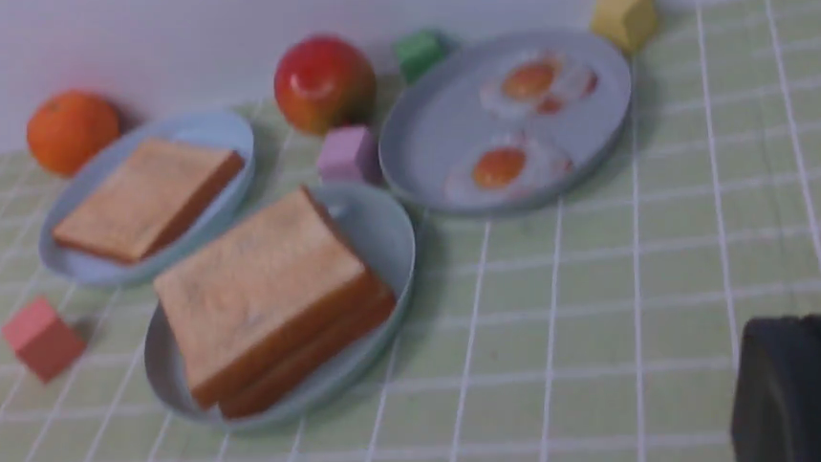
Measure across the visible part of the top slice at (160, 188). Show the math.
Actual span ≈ 11.9 cm
Opposite edges: (94, 254), (203, 147)
Apparent span = sqrt((203 - 94)^2 + (254 - 147)^2) = 153 px
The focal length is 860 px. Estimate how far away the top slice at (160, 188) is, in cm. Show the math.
Depth = focal length * actual span / apparent span = 860 * 11.9 / 153 = 66.9 cm
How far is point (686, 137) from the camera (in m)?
0.560
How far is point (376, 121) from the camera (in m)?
0.688
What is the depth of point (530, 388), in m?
0.462
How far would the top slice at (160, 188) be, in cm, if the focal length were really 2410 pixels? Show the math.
Depth = focal length * actual span / apparent span = 2410 * 11.9 / 153 = 187.4 cm
